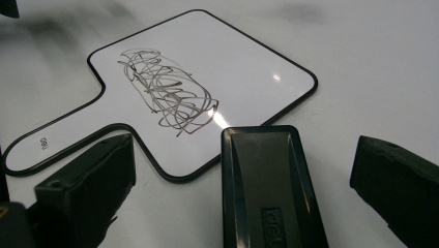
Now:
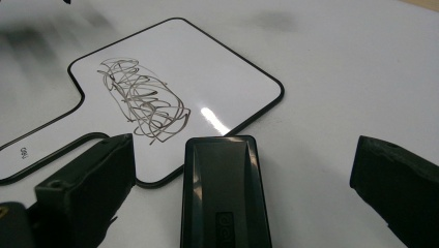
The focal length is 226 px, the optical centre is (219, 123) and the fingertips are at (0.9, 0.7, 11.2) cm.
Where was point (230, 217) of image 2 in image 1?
[278, 213]
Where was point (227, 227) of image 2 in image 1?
[275, 225]
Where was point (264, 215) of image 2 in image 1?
[316, 212]
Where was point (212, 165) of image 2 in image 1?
[253, 157]
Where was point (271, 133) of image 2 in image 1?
[307, 126]
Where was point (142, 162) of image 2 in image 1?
[169, 155]
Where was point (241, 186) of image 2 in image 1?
[287, 180]
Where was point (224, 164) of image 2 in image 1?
[265, 156]
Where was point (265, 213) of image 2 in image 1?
[317, 209]
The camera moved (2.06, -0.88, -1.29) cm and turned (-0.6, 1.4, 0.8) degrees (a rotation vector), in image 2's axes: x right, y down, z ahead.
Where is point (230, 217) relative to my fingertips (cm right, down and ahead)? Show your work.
Match in image 1: (278, 213)
Lens distortion: small
With the camera's turn undone = (278, 213) rotated by (0.6, -1.4, -0.8) degrees = (273, 209)
Disparity in x = 273 - 230 = 43 px
Pixels from centre = 273 - 219 = 54 px
Depth = (focal length * move right - pixels from centre * move ahead) / disparity = (226 * 2.06 - 54 * (-1.29)) / 43 = (465.56 - (-69.66)) / 43 = 535.22 / 43 = 12.4 cm
Right of the camera = (x - centre x) * depth / focal length = (230 - 219) * 12.4 / 226 = 0.6 cm
Down from the camera = (y - centre y) * depth / focal length = (217 - 123) * 12.4 / 226 = 5.2 cm
Offset = (right, down, depth) - fingertips = (0.6, 5.2, 12.4) - (0.9, 0.7, 11.2) = (-0.3, 4.5, 1.2) cm
Between the fingers? no
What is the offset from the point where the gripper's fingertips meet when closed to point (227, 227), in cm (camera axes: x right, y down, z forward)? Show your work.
Match in image 1: (275, 225)
Lens distortion: small
With the camera's turn undone = (275, 225) rotated by (0.6, -1.4, -0.8) degrees = (270, 221)
Disparity in x = 270 - 227 = 43 px
Pixels from centre = 270 - 219 = 51 px
Depth = (focal length * move right - pixels from centre * move ahead) / disparity = (226 * 2.06 - 51 * (-1.29)) / 43 = (465.56 - (-65.79)) / 43 = 531.35 / 43 = 12.4 cm
Right of the camera = (x - centre x) * depth / focal length = (227 - 219) * 12.4 / 226 = 0.4 cm
Down from the camera = (y - centre y) * depth / focal length = (227 - 123) * 12.4 / 226 = 5.7 cm
Offset = (right, down, depth) - fingertips = (0.4, 5.7, 12.4) - (0.9, 0.7, 11.2) = (-0.5, 5.0, 1.2) cm
Between the fingers? no
